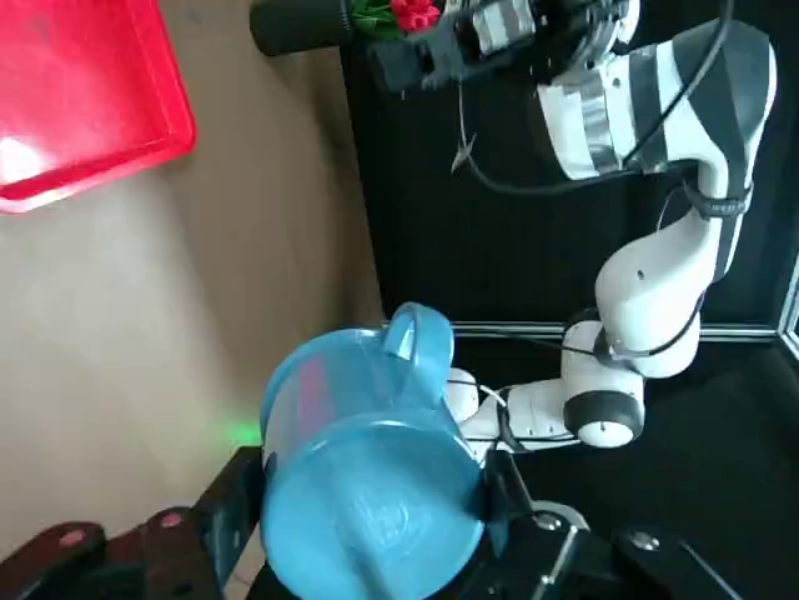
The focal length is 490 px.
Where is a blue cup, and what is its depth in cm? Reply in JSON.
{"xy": [370, 511], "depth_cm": 12.7}
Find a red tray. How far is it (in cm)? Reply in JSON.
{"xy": [95, 111], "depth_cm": 58.0}
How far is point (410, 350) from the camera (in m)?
0.157
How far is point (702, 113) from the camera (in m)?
0.391
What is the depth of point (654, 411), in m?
1.113
